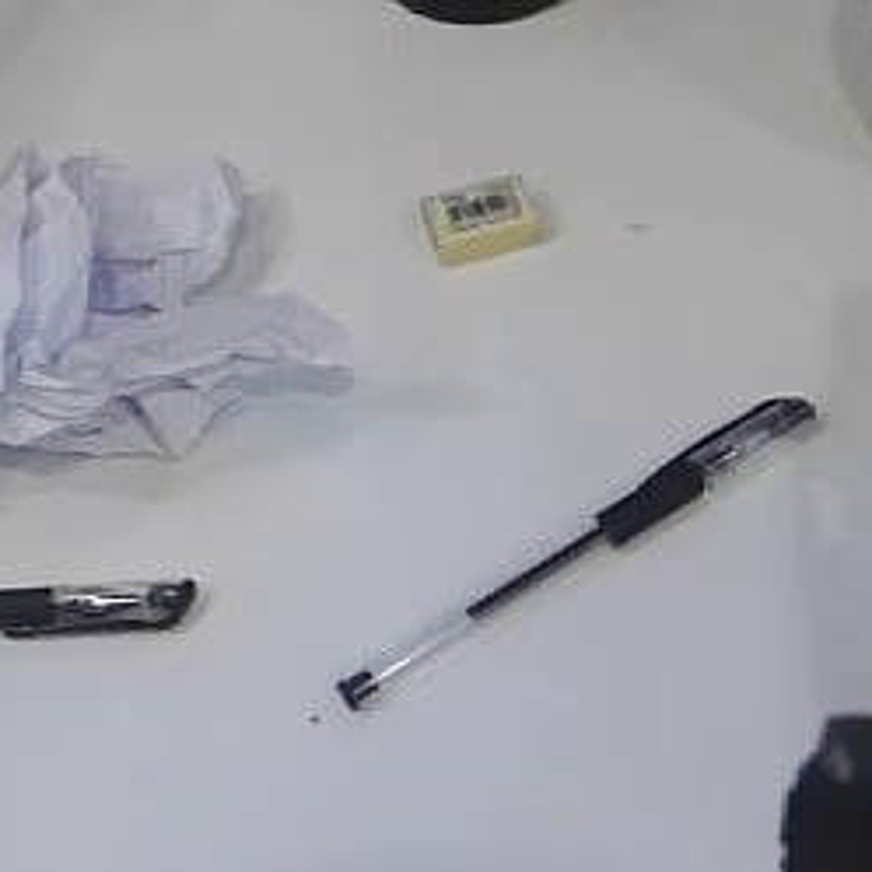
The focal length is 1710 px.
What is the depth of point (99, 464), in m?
0.496
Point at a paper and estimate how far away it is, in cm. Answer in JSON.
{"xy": [78, 337], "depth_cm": 46.4}
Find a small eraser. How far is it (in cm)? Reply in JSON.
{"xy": [488, 215], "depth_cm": 52.6}
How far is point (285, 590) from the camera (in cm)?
45.9
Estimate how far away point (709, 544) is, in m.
0.452
